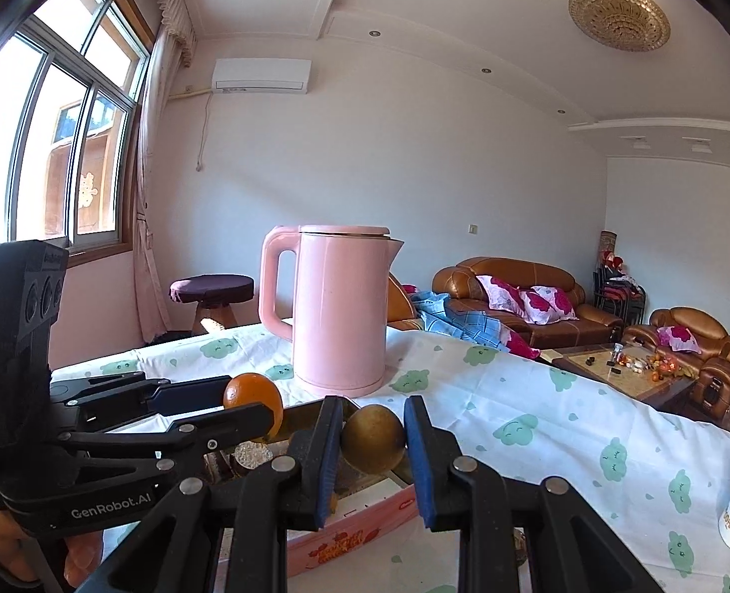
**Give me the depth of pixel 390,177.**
100.7 inches

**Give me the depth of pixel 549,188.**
120.5 inches

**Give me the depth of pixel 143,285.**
72.4 inches

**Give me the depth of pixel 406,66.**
91.7 inches

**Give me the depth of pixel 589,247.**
136.2 inches

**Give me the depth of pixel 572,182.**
124.2 inches

